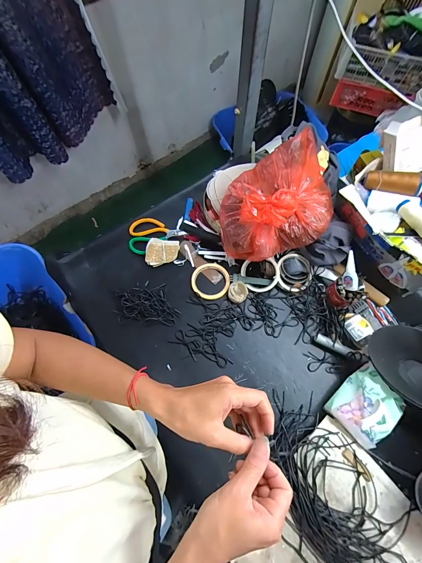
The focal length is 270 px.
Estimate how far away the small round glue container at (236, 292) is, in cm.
66.4
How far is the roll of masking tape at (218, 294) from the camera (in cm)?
68.2
